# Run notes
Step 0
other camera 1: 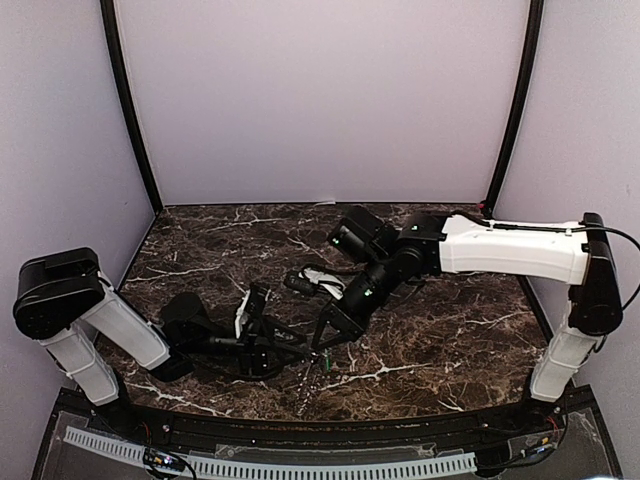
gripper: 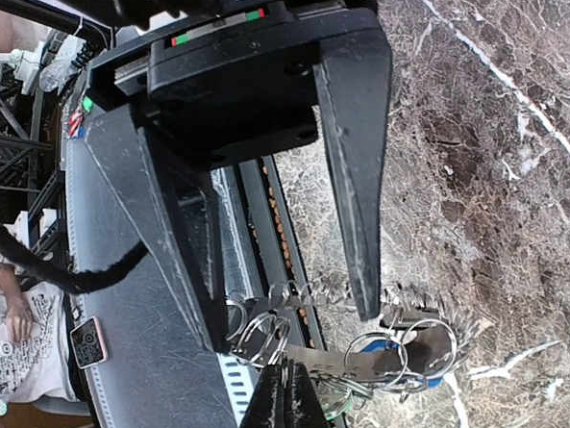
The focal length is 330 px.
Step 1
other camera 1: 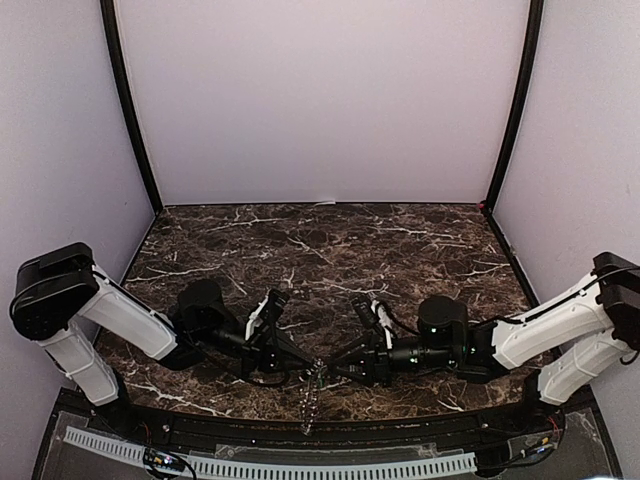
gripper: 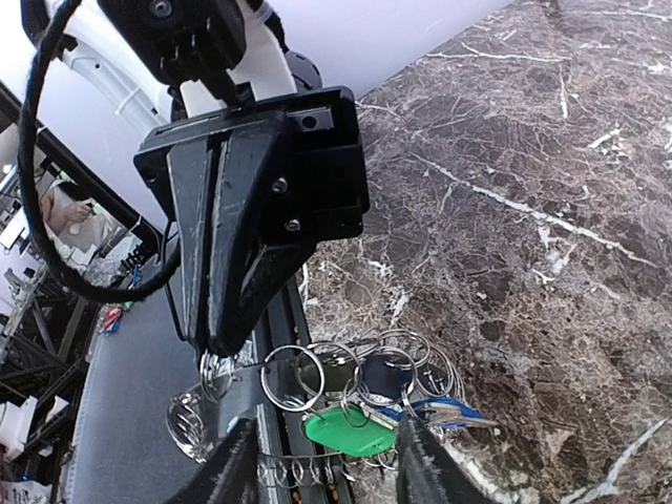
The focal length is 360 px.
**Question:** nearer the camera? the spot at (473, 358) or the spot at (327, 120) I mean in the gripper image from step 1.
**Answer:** spot at (327, 120)

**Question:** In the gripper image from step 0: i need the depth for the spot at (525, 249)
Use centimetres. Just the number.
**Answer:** 18.1

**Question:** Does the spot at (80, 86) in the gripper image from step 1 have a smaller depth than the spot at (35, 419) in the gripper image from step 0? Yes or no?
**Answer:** yes

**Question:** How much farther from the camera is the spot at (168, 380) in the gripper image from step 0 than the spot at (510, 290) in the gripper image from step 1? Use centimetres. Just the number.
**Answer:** 14.0

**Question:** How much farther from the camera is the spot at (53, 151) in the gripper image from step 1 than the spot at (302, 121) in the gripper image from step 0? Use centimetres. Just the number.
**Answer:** 40.4

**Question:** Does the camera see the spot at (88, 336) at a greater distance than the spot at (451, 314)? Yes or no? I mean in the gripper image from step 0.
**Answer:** yes

